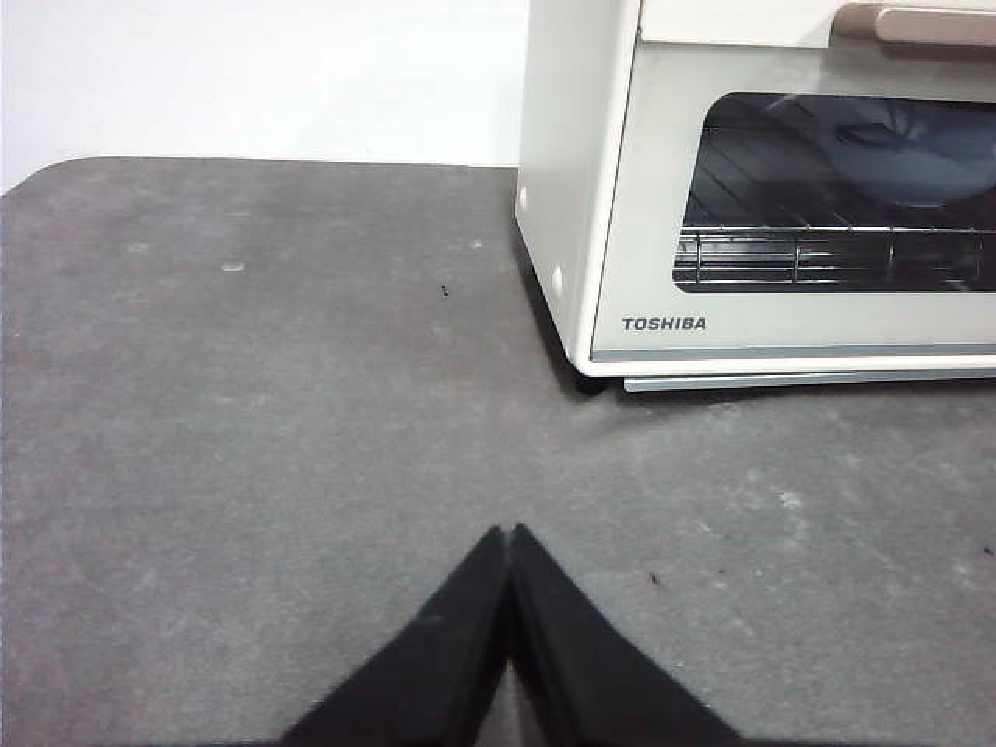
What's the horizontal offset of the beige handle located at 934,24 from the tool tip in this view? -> That's 145 mm to the right.
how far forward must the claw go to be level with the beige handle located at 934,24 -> Around 165 mm forward.
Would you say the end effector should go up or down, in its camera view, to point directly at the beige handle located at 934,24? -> Move up in the image.
